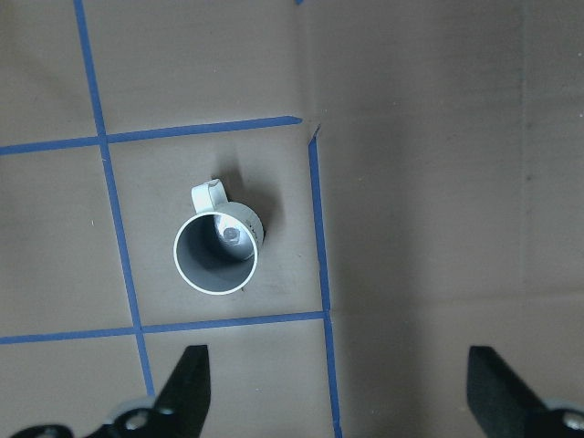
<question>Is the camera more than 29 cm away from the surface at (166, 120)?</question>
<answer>yes</answer>
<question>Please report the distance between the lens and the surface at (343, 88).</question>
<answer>46.9 cm</answer>
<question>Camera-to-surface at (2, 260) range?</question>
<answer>51.5 cm</answer>
